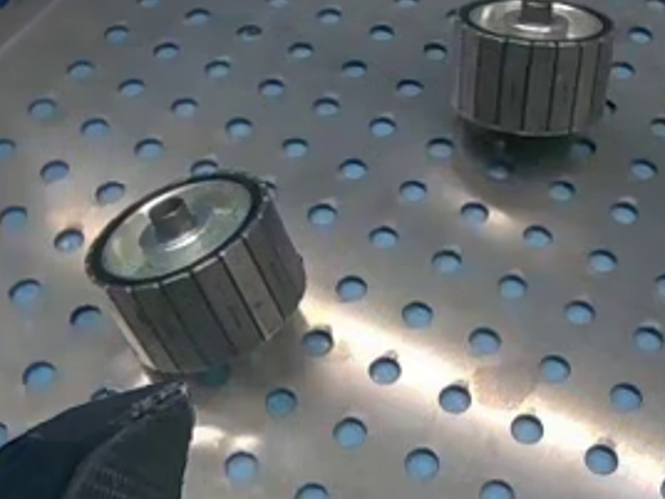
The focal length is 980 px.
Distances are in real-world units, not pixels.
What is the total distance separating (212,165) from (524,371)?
10.6cm

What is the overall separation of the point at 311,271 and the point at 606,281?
75mm

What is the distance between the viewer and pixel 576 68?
25.2cm

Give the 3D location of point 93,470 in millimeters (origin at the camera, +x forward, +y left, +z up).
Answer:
(78, 19, -17)

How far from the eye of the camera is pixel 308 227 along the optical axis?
0.26 m

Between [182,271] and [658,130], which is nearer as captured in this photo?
[182,271]

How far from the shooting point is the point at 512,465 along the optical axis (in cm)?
21.5

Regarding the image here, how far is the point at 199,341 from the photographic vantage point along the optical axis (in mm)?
221

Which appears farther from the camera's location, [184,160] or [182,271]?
[184,160]

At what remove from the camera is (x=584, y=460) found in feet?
0.71

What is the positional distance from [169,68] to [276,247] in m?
0.10

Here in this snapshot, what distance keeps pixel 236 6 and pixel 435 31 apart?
0.06 meters

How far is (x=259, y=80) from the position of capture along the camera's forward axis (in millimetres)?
296

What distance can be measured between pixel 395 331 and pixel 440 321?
0.44 inches

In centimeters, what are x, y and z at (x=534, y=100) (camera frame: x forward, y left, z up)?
(25.7, -5.3, 3.9)

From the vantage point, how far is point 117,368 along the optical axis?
237mm

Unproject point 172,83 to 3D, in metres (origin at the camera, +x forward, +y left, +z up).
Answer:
(0.297, 0.046, 0.049)

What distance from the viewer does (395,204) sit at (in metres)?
0.26

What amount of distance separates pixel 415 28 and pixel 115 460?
0.805 ft

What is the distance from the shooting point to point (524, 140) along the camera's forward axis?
27.6 cm
